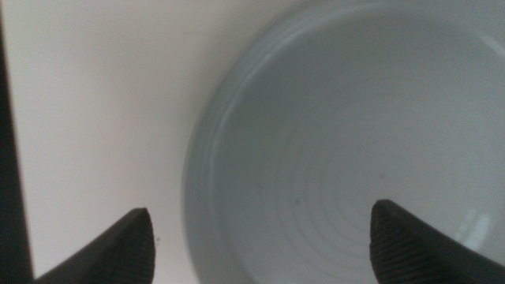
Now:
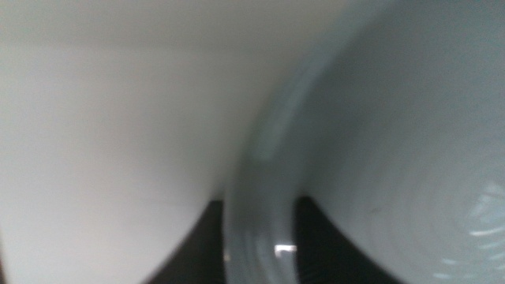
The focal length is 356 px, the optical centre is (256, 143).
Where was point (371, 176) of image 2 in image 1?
[300, 189]
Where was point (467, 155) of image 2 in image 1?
[366, 172]
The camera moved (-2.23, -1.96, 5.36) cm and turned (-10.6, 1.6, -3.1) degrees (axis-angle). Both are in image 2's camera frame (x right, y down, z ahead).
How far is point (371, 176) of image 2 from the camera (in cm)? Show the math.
Match in image 1: (300, 189)
Lens distortion: small
Without the rotation = (300, 189) rotated by (10.6, -1.6, 3.1) degrees = (289, 125)
Parallax in x = 289 - 371 = -82 px
Pixels from centre = 289 - 256 = 33 px
Depth = (focal length * move right - pixels from centre * move ahead) / parallax = (356 * (-2.23) - 33 * 5.36) / (-82) = (-793.88 - 176.88) / (-82) = -970.76 / (-82) = 11.8 cm
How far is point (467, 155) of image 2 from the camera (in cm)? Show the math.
Match in image 1: (366, 172)
Lens distortion: small
Without the rotation = (366, 172) rotated by (10.6, -1.6, 3.1) degrees = (355, 112)
Parallax in x = 355 - 467 = -112 px
Pixels from centre = 355 - 256 = 99 px
Depth = (focal length * move right - pixels from centre * move ahead) / parallax = (356 * (-2.23) - 99 * 5.36) / (-112) = (-793.88 - 530.64) / (-112) = -1324.52 / (-112) = 11.8 cm
